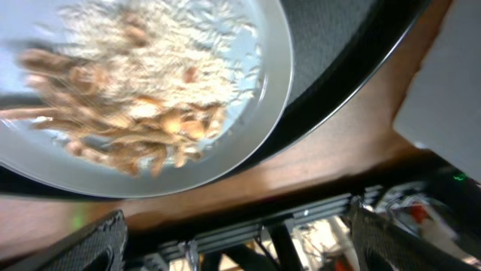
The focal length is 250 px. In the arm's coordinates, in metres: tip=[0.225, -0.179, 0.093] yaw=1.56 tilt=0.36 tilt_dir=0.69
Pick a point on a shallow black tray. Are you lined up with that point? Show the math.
Shallow black tray: pixel (348, 31)
Going straight down, the gripper lands at: (205, 94)
Gap right in the picture: about 0.102 m
Gap up in the picture: about 0.032 m
Picture right, in the arm's axes = (cos(yaw), sin(yaw)) = (cos(1.56), sin(1.56)) = (0.011, 1.000)
Picture up, in the arm's axes = (-sin(yaw), cos(yaw)) = (-1.000, 0.011)
Move = gap right * picture right + gap up * picture up = 0.102 * (0.011, 1.000) + 0.032 * (-1.000, 0.011) = (-0.031, 0.102) m
Goal = tip + move = (0.225, -0.179) + (-0.031, 0.102) = (0.194, -0.077) m
Length of the move = sqrt((-0.031)^2 + 0.102^2) = 0.107 m
Lined up (within 0.02 m)? 0.107 >= 0.02, so no
